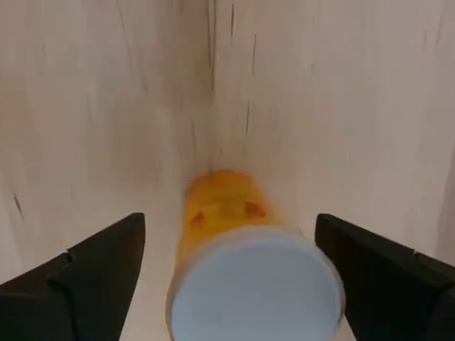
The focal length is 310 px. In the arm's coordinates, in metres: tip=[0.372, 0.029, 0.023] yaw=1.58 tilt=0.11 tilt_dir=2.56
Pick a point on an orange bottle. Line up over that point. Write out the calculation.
Orange bottle: at (250, 283)
Spot straight below the gripper: (234, 225)
Offset right in the picture ≈ 0.000 m
Offset up in the picture ≈ -0.002 m
Picture right, in the arm's axes = (cos(yaw), sin(yaw)) = (cos(1.58), sin(1.58)) = (-0.009, 1.000)
Picture up, in the arm's axes = (-sin(yaw), cos(yaw)) = (-1.000, -0.009)
Move = offset right × picture right + offset up × picture up = 0.000 × (-0.009, 1.000) + (-0.002) × (-1.000, -0.009) = (0.002, 0.000) m
New position = tip + move = (0.372, 0.029) + (0.002, 0.000) = (0.374, 0.029) m
Length of the move = √(0.002² + 0.000²) = 0.002 m
Lined up to begin with (within 0.02 m)? 0.002 < 0.02, so yes
